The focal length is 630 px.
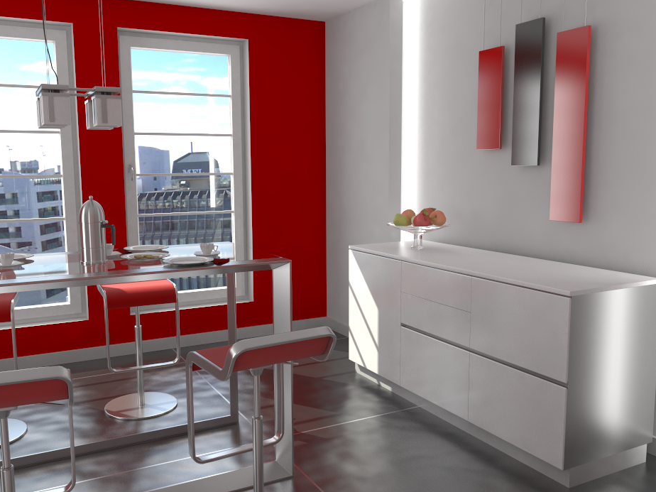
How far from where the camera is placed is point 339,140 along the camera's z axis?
5.17 metres

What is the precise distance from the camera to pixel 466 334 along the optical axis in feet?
10.6

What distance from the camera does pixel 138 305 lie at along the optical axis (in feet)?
11.3

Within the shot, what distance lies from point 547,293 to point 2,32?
12.6 ft

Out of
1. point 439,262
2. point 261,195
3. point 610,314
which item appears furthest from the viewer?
point 261,195

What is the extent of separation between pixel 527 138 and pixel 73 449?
281 cm

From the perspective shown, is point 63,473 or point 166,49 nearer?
point 63,473

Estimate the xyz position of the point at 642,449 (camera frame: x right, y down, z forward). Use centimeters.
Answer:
(149, 96, 300)

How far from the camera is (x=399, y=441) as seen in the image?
3242mm

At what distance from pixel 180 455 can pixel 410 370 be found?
138 cm

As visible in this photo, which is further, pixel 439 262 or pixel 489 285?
pixel 439 262

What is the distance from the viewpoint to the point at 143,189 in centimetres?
480

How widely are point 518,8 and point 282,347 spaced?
265 cm

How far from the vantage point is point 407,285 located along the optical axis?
365cm

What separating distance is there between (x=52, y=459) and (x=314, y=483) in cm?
129

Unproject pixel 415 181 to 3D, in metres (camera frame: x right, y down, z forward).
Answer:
(0.64, -0.47, 4.65)

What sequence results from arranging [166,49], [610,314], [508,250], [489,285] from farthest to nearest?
[166,49] → [508,250] → [489,285] → [610,314]

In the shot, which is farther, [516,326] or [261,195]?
[261,195]

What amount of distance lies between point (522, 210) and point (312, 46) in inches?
95.4

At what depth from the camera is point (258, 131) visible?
5.07 m

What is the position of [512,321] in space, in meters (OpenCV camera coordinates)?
(0.85, 0.35, 2.94)

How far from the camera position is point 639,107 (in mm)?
3059

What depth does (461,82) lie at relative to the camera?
13.6ft
